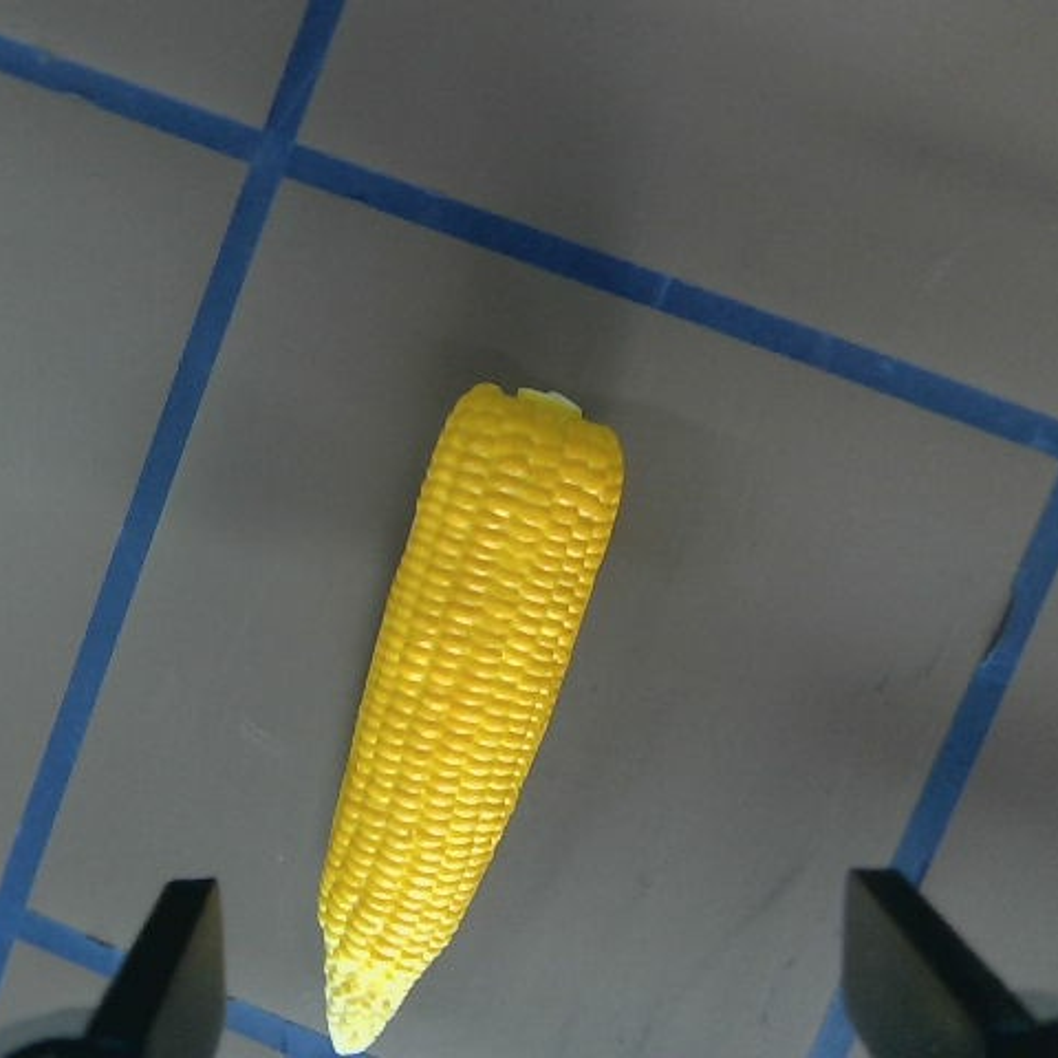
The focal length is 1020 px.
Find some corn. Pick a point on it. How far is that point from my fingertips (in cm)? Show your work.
Where the fingertips would meet: pixel (523, 898), depth ≈ 16.0 cm
Corn: pixel (514, 519), depth ≈ 24.0 cm
Forward = object depth − fingertip depth = 24.0 − 16.0 = 8.0 cm
Right of the fingertips ≈ 0.4 cm
Down from the fingertips ≈ -6.0 cm
Total distance = √(forward² + right² + down²) = √(8.0² + 0.4² + (-6.0)²) = 10.0 cm
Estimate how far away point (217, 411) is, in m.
0.292
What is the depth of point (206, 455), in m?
0.294
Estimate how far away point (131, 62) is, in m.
0.288
